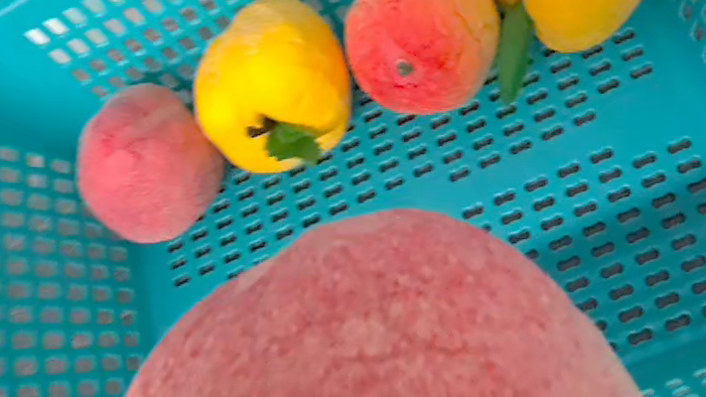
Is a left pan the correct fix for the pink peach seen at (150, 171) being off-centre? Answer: Yes
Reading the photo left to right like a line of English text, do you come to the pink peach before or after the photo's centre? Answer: Before
